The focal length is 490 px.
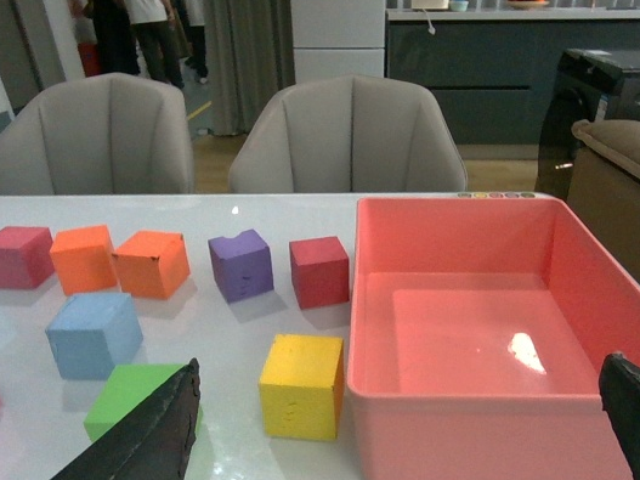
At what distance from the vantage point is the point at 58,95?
1.101 metres

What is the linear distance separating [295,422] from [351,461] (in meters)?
0.055

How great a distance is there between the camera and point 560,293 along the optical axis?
54.6 cm

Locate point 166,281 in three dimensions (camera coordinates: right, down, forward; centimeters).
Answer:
(-18.6, 5.1, 59.4)

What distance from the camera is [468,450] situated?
1.079 ft

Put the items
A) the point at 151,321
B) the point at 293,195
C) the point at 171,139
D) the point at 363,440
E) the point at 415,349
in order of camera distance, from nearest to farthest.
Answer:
the point at 363,440 < the point at 415,349 < the point at 151,321 < the point at 293,195 < the point at 171,139

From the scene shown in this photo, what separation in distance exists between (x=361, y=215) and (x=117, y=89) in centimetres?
78.9

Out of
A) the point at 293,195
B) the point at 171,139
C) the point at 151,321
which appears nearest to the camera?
the point at 151,321

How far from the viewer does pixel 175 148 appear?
40.84 inches

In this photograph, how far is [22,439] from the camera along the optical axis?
0.419 meters

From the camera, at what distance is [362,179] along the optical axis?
1.076 metres

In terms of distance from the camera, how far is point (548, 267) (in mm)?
585

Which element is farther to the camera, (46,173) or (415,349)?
(46,173)

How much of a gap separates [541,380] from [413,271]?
8.64 inches

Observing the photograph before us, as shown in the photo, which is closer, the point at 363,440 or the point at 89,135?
the point at 363,440

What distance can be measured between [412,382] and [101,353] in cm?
29.6

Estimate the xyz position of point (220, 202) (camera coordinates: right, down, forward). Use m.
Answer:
(-0.173, -0.065, 0.857)

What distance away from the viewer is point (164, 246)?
1.931ft

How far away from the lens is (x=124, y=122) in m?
1.091

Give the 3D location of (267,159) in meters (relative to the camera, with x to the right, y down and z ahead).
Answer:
(-0.107, -0.165, 1.017)

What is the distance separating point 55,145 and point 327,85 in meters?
0.618

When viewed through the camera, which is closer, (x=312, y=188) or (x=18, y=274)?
(x=18, y=274)

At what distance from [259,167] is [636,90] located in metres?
1.447
